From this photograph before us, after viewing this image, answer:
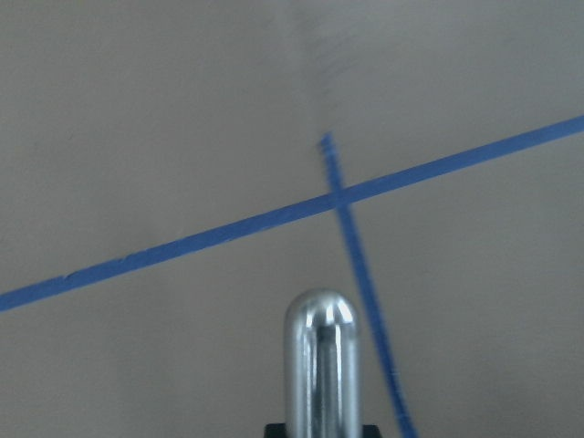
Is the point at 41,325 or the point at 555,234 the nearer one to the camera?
the point at 41,325

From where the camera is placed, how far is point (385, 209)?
26.5cm

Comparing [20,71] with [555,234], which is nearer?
[20,71]

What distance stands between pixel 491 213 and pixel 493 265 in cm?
3.3

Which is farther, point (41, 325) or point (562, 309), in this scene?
point (562, 309)

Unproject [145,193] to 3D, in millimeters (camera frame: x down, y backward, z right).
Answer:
(-16, -254, -88)

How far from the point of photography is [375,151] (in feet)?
0.87

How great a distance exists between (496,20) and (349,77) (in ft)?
0.35

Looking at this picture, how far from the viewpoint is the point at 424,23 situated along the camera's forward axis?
0.27 m

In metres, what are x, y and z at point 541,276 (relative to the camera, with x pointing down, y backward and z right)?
(0.035, -0.270, 0.159)

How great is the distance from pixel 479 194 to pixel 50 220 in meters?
0.26

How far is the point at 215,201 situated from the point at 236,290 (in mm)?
55

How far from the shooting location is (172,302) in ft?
0.82

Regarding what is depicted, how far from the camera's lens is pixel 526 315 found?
26.8 centimetres

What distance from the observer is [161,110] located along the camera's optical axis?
0.26 m

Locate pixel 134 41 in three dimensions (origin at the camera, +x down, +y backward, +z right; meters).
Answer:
(-0.110, -0.258, -0.096)

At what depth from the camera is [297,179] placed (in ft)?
0.86

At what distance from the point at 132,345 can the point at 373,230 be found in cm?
15.9

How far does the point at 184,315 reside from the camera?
0.824ft

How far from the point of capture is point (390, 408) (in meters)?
0.26

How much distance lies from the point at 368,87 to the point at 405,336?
15.7 centimetres
